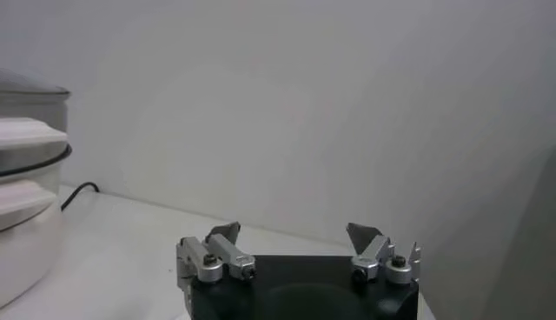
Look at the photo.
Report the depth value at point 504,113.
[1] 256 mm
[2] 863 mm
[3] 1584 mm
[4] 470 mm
4
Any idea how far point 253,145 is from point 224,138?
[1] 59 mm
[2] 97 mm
1
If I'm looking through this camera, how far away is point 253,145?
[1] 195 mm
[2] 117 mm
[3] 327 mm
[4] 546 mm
4
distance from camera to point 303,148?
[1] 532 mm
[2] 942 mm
1
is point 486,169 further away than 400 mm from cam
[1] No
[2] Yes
2
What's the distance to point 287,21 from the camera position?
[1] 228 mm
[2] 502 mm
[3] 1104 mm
2
